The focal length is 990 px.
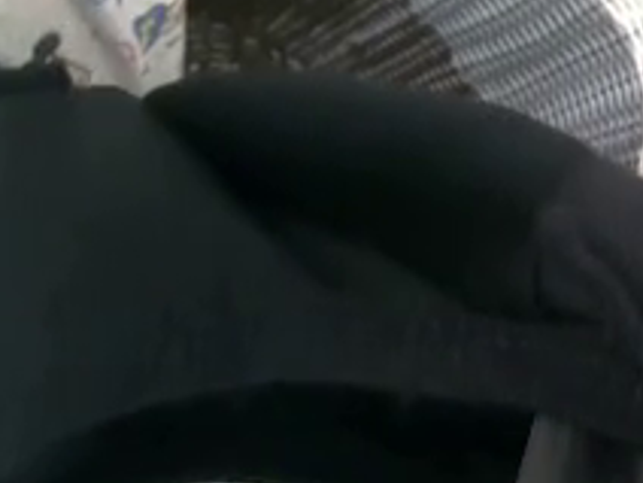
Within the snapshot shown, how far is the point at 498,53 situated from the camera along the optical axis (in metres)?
0.775

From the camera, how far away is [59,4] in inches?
14.64

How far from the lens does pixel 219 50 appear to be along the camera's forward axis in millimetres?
805

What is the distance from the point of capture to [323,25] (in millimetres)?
808

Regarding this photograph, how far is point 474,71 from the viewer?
31.53 inches

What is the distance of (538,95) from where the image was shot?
2.542 feet

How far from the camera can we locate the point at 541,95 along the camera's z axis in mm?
773

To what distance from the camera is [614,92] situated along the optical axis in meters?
0.726
